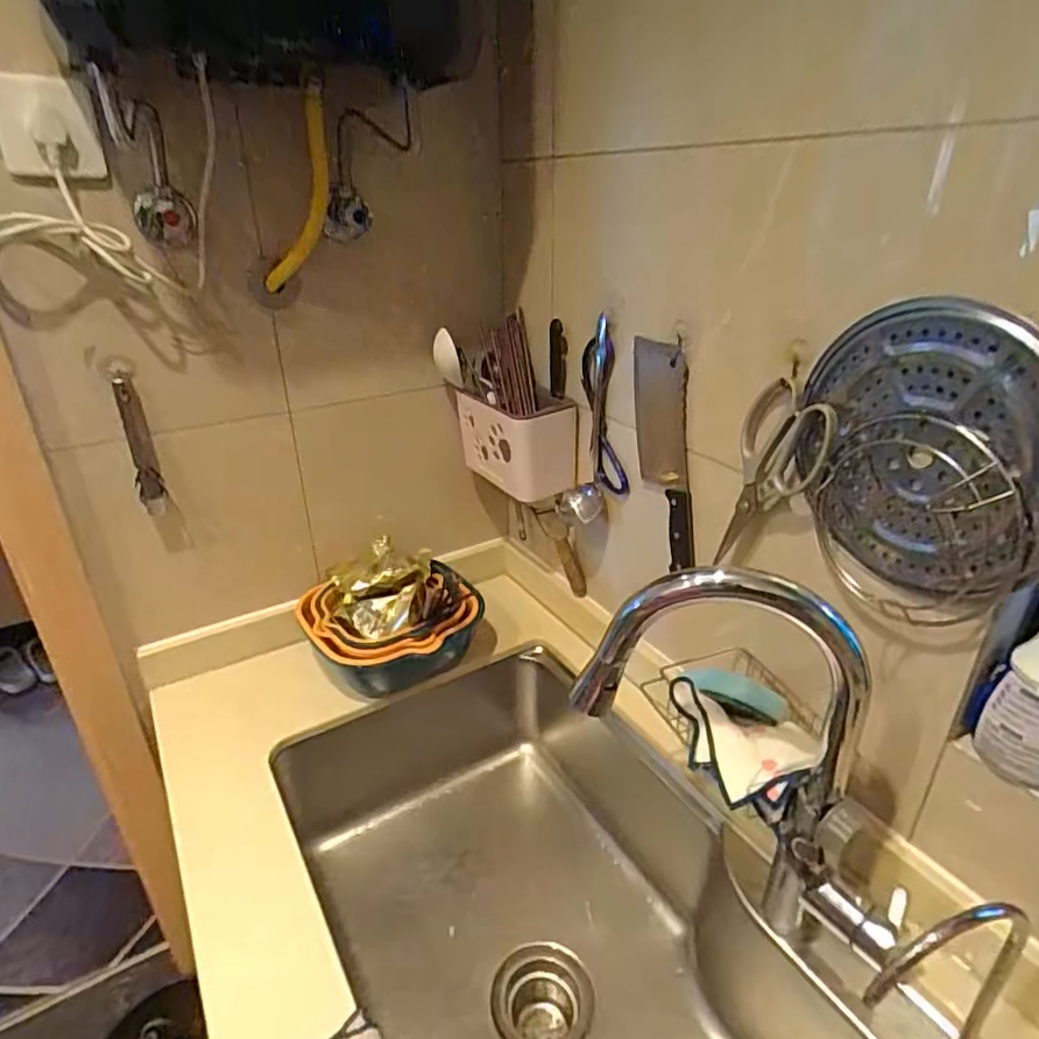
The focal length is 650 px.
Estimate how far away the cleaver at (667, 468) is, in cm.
78.0
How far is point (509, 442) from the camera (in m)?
0.901
